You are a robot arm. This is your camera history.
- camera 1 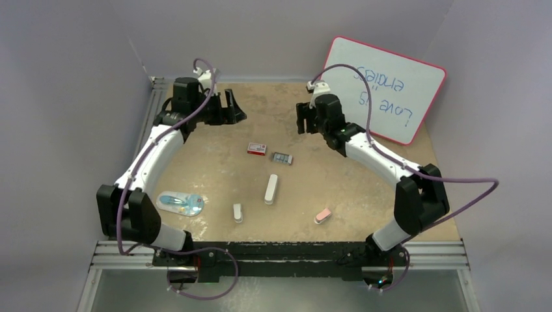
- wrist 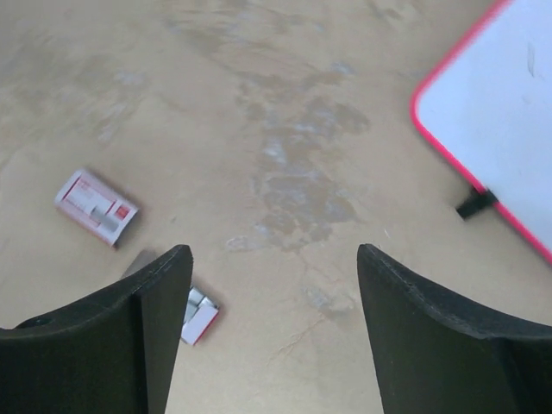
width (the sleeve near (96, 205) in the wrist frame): 4.0 cm
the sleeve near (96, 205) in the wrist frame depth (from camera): 32.1 cm
